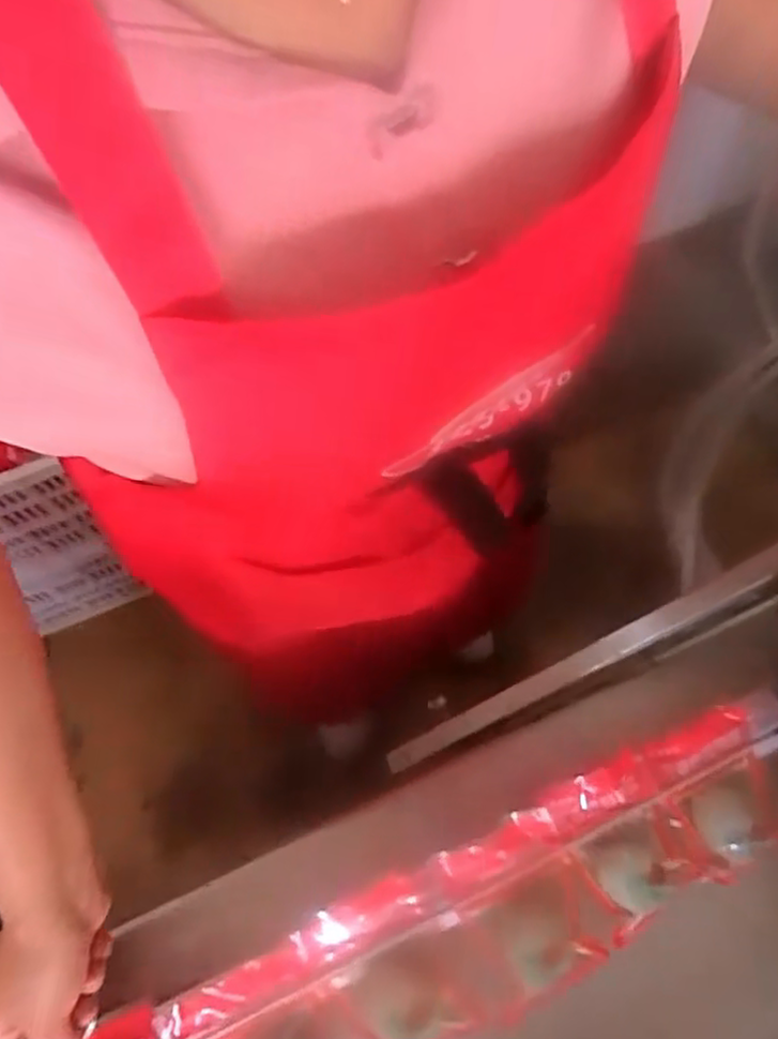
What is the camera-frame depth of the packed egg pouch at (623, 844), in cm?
52.3
